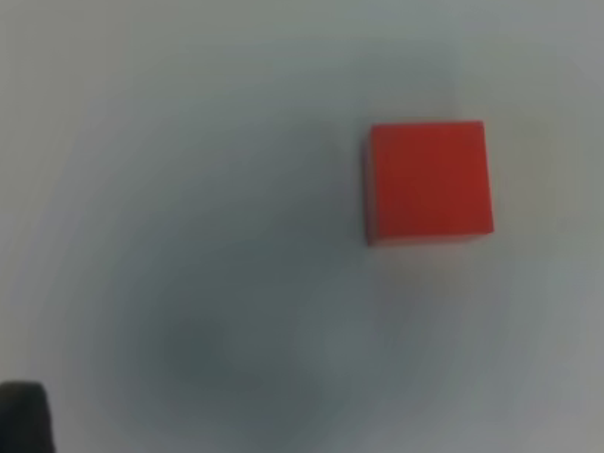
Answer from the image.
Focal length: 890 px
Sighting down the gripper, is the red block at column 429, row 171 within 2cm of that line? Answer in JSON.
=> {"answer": false}
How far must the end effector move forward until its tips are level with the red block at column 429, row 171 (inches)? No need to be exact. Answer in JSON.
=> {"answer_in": 7}
